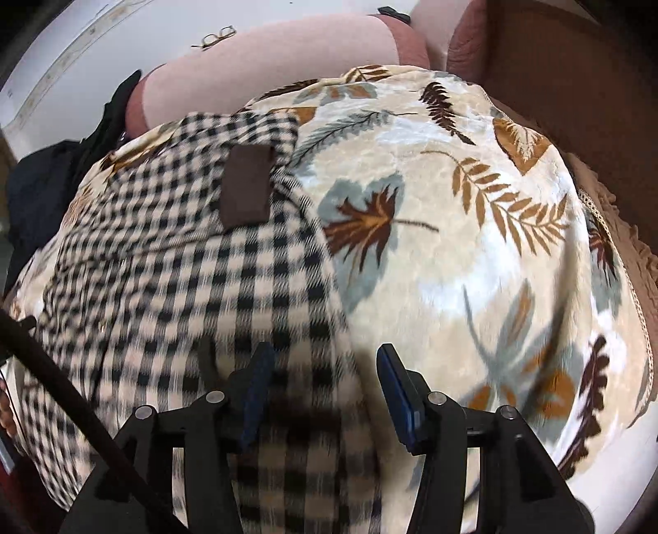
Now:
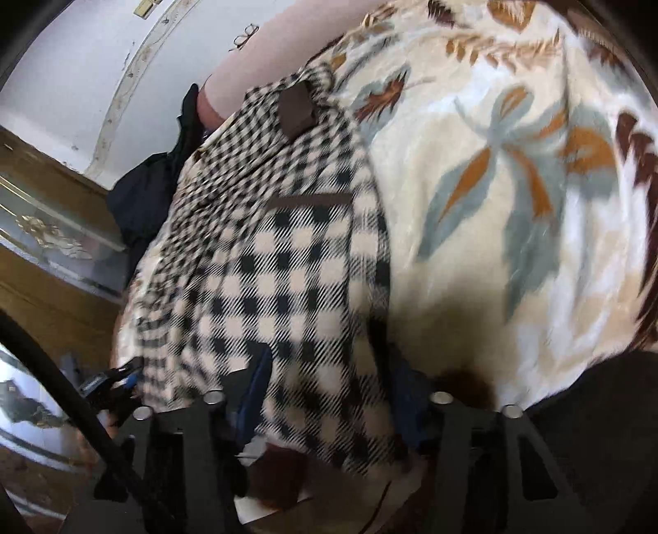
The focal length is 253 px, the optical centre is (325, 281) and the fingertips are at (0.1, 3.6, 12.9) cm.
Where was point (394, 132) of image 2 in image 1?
[388, 315]
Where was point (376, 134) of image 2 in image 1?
[360, 302]
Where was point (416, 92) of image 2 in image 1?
[413, 241]
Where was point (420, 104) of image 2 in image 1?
[422, 274]
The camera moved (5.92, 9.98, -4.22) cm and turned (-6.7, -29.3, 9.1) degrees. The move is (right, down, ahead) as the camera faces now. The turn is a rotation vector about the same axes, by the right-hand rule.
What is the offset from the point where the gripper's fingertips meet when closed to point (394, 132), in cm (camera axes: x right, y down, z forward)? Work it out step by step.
Same point in image 1: (388, 315)
Lens distortion: noticeable, but triangulation still works here
With the camera's turn undone = (388, 315) rotated by (6.7, 29.3, -9.1) degrees = (566, 264)
Disparity in x = 566 − 394 = 172 px
Pixels from centre = 566 − 325 = 241 px
Depth = (focal length × move right − pixels from centre × move ahead) / disparity = (253 × 5.92 − 241 × (-4.22)) / 172 = (1497.76 − (-1017.02)) / 172 = 2514.78 / 172 = 14.6 cm
Right of the camera ≈ 4.8 cm
Down from the camera ≈ -10.1 cm
Offset = (right, down, depth) − fingertips = (4.8, -10.1, 14.6) − (0.1, 3.6, 12.9) = (4.7, -13.7, 1.7) cm
Is that point where the fingertips would close? no
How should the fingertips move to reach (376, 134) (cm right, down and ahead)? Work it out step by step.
Same point in image 1: (360, 302)
Lens distortion: noticeable, but triangulation still works here
With the camera's turn undone = (360, 302) rotated by (6.7, 29.3, -9.1) degrees = (517, 254)
Disparity in x = 517 − 376 = 141 px
Pixels from centre = 517 − 325 = 192 px
Depth = (focal length × move right − pixels from centre × move ahead) / disparity = (253 × 5.92 − 192 × (-4.22)) / 141 = (1497.76 − (-810.24)) / 141 = 2308 / 141 = 16.4 cm
Right of the camera ≈ 3.8 cm
Down from the camera ≈ -11.0 cm
Offset = (right, down, depth) − fingertips = (3.8, -11.0, 16.4) − (0.1, 3.6, 12.9) = (3.7, -14.6, 3.5) cm
Is that point where the fingertips would close? no
